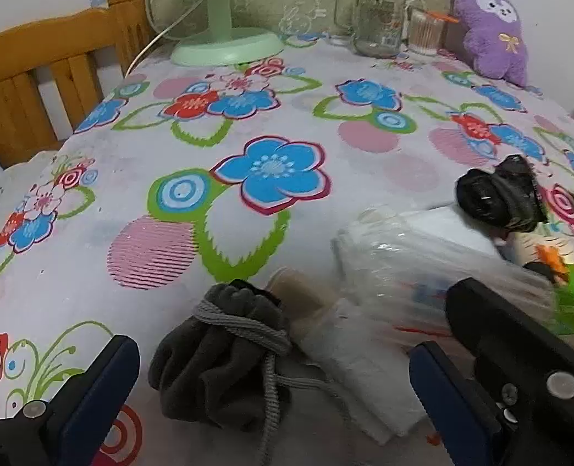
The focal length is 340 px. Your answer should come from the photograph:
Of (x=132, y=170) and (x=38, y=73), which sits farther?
(x=38, y=73)

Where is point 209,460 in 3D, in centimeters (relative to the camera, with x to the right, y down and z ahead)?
(-3.0, 9.2, 11.2)

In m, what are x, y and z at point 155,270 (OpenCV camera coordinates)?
(-0.073, 0.020, 0.178)

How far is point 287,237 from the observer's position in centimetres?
19.7

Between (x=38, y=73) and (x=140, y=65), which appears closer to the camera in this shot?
(x=140, y=65)

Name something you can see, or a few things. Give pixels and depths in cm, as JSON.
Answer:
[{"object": "dark grey drawstring fabric pouch", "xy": [222, 357], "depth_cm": 11.5}, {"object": "flowered tablecloth", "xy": [181, 123], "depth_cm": 29.5}]

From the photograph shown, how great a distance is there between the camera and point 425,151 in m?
0.267

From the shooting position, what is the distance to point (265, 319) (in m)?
0.122

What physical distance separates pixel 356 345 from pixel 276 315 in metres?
0.039

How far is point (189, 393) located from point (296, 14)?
61.4cm

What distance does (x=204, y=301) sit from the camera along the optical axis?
4.93 inches

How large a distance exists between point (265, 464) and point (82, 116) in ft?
2.386

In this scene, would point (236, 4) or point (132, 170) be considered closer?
point (132, 170)

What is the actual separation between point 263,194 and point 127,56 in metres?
0.500

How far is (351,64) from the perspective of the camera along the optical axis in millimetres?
418

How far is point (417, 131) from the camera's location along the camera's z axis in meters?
0.291

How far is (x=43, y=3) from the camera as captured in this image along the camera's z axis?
41.7 centimetres

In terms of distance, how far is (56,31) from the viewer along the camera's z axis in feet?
1.468
